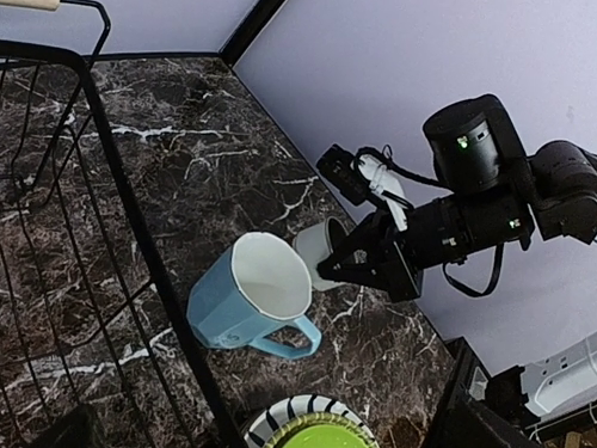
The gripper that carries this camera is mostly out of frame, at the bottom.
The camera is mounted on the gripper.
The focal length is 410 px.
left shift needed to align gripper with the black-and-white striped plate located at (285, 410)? no
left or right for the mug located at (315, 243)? right
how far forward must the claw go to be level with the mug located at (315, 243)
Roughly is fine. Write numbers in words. twelve inches
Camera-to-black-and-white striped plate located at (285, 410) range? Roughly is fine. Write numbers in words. fourteen inches
